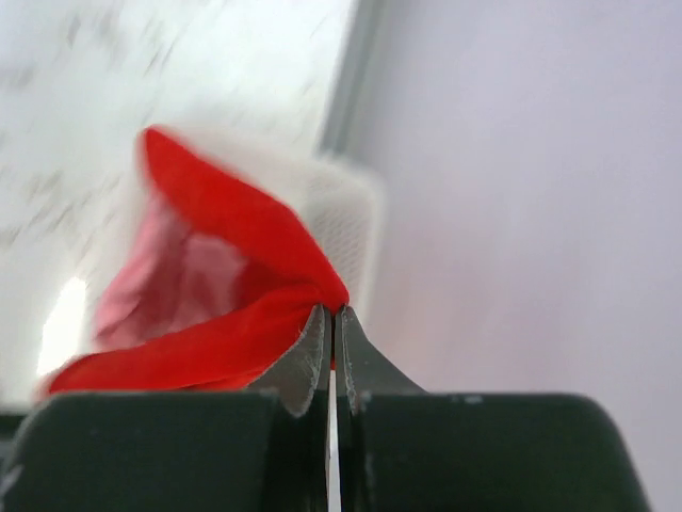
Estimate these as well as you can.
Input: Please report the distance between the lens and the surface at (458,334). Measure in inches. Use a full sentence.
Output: Measured from the camera, the surface at (458,334) is 15.9 in away.
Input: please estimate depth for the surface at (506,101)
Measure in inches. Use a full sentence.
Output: From the viewpoint of this photo, the surface at (506,101) is 16.3 in away.
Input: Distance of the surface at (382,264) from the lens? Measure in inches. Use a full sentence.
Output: From where the picture was taken, the surface at (382,264) is about 20.1 in away.
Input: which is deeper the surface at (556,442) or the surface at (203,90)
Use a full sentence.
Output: Of the pair the surface at (556,442) and the surface at (203,90), the one farther out is the surface at (203,90).
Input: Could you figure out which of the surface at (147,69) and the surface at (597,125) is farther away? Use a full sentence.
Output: Between the surface at (147,69) and the surface at (597,125), the object deeper in the scene is the surface at (147,69).
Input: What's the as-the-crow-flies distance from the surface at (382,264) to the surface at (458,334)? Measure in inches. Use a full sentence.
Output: A straight line from the surface at (382,264) to the surface at (458,334) would be 5.6 in long.
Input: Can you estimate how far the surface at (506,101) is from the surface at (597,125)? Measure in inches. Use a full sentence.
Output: The estimated distance from the surface at (506,101) to the surface at (597,125) is 3.9 in.
